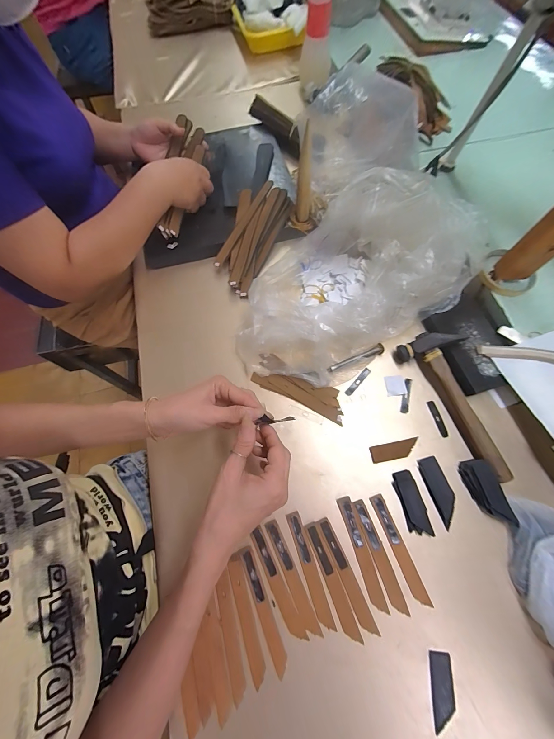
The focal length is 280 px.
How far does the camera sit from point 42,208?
36.3 centimetres

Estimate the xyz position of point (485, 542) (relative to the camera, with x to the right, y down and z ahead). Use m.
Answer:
(0.260, 0.215, 0.347)

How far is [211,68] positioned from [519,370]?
0.934 metres

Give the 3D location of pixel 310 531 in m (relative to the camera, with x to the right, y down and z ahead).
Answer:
(0.042, 0.204, 0.351)

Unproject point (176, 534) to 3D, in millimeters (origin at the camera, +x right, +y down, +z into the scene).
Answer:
(-130, 213, 359)

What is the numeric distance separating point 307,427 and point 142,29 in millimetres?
1148

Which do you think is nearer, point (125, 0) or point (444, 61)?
point (444, 61)

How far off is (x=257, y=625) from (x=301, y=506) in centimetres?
13.2

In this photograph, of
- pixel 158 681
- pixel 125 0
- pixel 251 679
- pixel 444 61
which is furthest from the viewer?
pixel 125 0

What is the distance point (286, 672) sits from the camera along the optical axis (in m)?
0.306

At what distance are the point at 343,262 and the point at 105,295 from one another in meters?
0.463

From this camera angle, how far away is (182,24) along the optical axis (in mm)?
734

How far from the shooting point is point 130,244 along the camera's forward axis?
0.447 metres

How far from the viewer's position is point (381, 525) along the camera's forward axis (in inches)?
13.82

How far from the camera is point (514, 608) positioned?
0.323 meters

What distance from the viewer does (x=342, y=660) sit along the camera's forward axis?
0.307 metres

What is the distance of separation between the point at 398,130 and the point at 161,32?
782 mm

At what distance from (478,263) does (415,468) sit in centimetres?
31.5

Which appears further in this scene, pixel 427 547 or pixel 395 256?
pixel 395 256

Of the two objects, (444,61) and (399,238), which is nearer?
(399,238)

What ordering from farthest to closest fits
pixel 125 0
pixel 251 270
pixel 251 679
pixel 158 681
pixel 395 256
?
pixel 125 0 > pixel 251 270 > pixel 395 256 > pixel 251 679 > pixel 158 681

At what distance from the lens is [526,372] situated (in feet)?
1.266

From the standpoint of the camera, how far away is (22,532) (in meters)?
0.200
